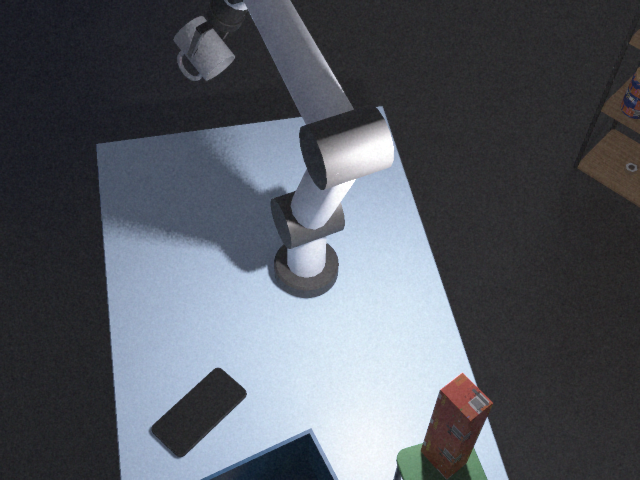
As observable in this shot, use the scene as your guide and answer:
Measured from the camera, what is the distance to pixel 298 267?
1553 millimetres

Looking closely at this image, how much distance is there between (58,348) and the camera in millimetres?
2216

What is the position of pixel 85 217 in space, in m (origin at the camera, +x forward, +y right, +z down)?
(2.460, -0.672, -0.064)

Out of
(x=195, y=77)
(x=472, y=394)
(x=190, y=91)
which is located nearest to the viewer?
(x=472, y=394)

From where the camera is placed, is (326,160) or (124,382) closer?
(326,160)

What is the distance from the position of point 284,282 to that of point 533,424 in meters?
0.896

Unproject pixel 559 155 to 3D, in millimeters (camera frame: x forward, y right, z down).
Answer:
(2642, 737, -260)

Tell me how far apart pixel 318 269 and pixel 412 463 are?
52.6cm

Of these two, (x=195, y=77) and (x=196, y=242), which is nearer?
(x=196, y=242)

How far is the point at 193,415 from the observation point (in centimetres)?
144.2

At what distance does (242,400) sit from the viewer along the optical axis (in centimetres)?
146.7

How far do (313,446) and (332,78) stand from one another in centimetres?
55.8

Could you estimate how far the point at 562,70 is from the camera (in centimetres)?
286.0

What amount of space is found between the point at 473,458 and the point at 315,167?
0.437m

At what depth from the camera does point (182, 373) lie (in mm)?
1496

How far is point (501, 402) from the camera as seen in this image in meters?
2.159

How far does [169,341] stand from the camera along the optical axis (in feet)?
5.024

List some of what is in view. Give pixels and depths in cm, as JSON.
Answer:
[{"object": "mug", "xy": [206, 53], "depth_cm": 174.8}]
